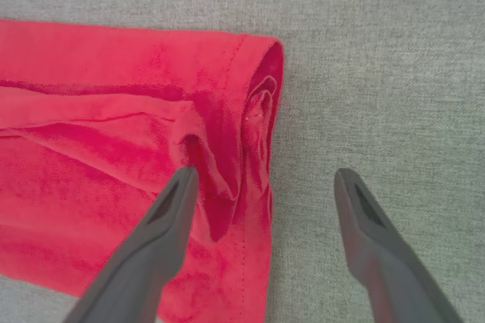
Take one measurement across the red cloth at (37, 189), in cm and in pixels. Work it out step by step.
Actual span ≈ 13.1 cm
Opposite edges: (31, 282), (48, 23)
Span in pixels = √((48 − 31)² + (282 − 23)²) = 260 px
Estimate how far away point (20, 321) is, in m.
0.199
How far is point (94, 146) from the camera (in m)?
0.151
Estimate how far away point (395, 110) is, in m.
0.138
